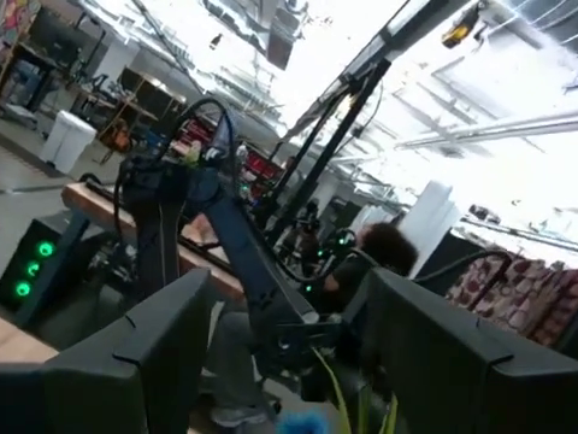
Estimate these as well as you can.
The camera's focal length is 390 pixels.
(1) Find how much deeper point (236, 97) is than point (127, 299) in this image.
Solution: 2.66 meters
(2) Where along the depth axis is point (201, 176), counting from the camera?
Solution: 0.44 meters
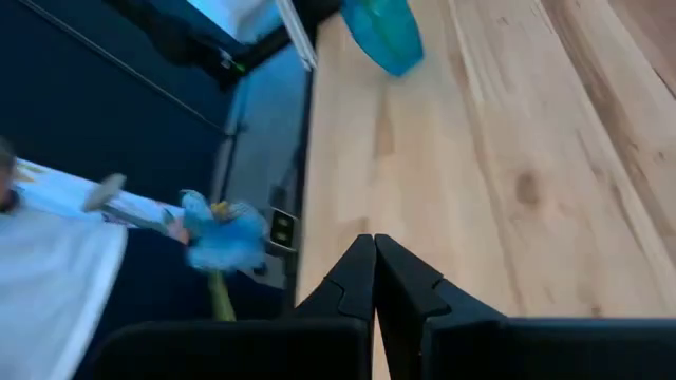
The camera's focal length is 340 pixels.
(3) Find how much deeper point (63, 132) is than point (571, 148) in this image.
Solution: 1.37 meters
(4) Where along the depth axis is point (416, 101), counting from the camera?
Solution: 0.41 meters
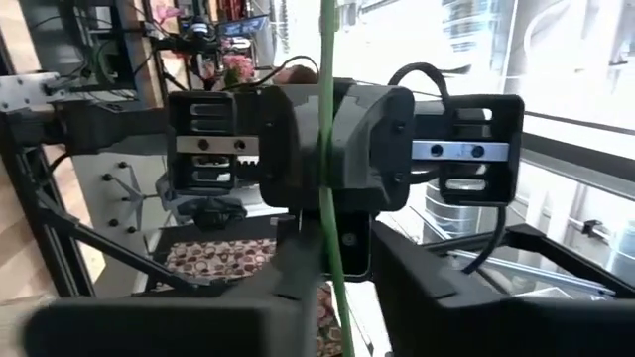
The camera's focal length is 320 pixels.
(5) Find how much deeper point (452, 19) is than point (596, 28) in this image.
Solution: 0.71 meters
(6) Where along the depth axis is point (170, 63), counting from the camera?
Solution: 1.66 meters
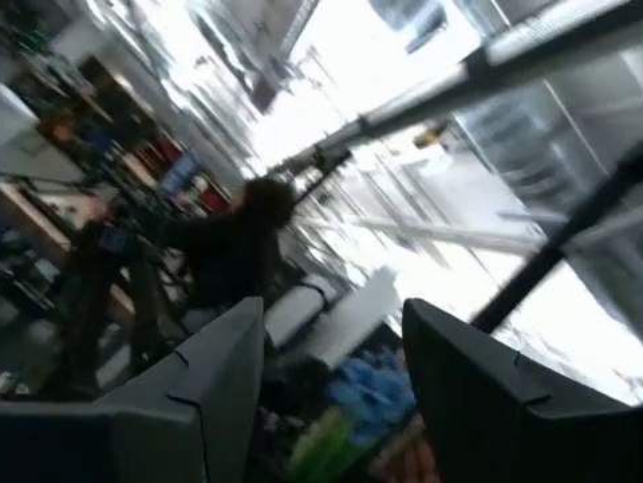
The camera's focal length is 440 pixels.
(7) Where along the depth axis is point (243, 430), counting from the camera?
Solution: 0.08 meters
